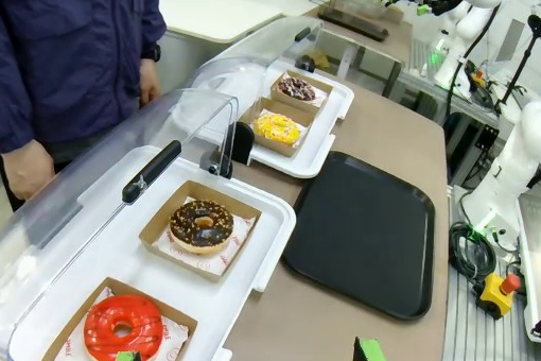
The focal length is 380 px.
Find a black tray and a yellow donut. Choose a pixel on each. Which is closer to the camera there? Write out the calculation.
Black tray: at (362, 239), depth ≈ 62.4 cm
Yellow donut: at (275, 126), depth ≈ 73.8 cm
Compare the depths: 62.4 < 73.8
Closer to the camera: black tray
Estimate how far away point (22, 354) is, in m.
0.407
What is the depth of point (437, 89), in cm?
138.5
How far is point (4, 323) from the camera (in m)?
0.272
